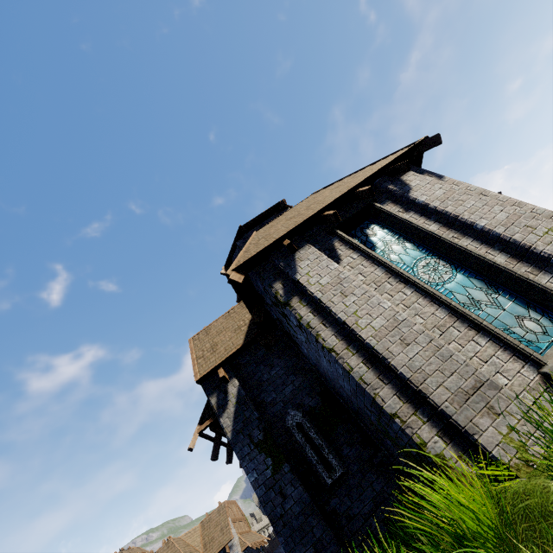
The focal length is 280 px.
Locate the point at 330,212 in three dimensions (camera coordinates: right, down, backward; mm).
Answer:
(1368, -1631, -7004)

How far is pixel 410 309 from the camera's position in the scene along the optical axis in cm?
555

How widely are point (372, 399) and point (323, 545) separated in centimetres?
366

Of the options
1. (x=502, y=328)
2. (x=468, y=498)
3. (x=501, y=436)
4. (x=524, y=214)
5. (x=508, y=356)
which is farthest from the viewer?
(x=524, y=214)

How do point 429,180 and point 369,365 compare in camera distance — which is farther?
point 429,180

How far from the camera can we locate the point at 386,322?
528 centimetres

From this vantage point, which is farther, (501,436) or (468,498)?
(501,436)

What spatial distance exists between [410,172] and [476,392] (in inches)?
238

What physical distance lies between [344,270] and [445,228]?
2702mm

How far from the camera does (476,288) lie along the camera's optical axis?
570 cm

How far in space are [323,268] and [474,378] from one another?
3432 millimetres

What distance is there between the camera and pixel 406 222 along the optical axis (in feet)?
22.8

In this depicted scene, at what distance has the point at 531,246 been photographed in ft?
18.2

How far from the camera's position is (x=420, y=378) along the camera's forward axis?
4.55 meters

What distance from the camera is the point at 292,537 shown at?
5941 millimetres

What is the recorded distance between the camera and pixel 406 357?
189 inches

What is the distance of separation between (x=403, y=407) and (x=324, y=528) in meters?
3.69

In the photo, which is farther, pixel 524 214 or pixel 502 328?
pixel 524 214

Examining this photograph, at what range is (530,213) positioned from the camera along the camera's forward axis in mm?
6043

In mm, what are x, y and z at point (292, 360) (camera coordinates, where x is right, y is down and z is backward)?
(498, 2626, -8617)

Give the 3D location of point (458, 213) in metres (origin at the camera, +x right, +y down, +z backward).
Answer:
(4.29, -1.48, -6.53)

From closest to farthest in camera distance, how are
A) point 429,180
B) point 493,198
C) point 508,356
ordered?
point 508,356
point 493,198
point 429,180

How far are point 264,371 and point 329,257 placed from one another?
4.18 m
